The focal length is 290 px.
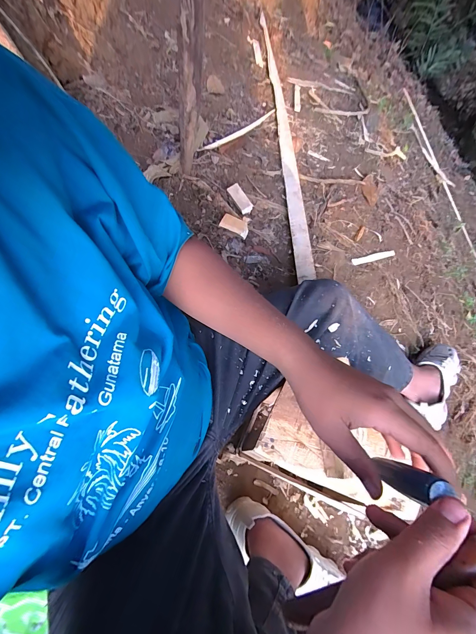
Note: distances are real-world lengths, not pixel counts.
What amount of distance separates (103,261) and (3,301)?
72 millimetres

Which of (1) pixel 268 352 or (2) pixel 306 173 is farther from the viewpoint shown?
(2) pixel 306 173

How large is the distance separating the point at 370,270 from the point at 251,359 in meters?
0.597

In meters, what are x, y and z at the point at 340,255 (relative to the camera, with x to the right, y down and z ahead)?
(0.320, -0.192, 0.899)

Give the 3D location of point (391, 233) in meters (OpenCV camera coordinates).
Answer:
(0.534, -0.290, 1.002)

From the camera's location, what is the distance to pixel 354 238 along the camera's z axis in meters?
0.931

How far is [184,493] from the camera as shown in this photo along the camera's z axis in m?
0.369

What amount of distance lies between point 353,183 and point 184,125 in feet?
2.038

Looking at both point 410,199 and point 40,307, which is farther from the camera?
point 410,199

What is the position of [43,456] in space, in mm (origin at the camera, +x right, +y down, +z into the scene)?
(-130, 94, 193)

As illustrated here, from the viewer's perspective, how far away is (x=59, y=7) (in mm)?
924

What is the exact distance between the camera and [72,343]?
0.688 feet

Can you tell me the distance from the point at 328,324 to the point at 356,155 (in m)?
0.933

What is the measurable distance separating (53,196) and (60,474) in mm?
189

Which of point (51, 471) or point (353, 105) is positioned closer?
point (51, 471)

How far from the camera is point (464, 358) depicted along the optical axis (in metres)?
1.081

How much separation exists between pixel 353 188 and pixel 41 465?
3.722ft

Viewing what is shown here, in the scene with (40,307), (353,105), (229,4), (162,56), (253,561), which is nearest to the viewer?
(40,307)

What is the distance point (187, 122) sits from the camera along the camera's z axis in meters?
0.758

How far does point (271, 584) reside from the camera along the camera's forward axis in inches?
15.92

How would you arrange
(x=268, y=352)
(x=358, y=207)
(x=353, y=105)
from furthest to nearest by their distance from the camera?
(x=353, y=105) > (x=358, y=207) > (x=268, y=352)

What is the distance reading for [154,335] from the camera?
27.7cm

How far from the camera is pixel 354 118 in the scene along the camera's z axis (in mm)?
1309
